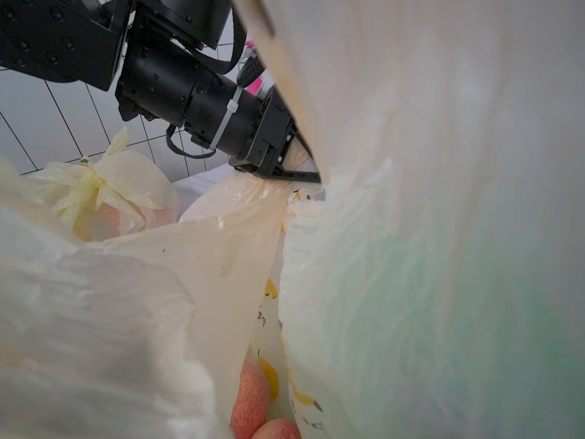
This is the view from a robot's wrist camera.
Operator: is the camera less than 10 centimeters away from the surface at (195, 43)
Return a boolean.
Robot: false
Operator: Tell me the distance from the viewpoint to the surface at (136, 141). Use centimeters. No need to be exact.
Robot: 56 centimeters
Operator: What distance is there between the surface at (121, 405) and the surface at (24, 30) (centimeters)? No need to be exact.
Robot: 20 centimeters
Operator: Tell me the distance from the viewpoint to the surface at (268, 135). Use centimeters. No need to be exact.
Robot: 20 centimeters
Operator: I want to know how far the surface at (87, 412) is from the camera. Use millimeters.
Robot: 60 millimeters
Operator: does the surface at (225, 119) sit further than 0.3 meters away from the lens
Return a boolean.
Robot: false
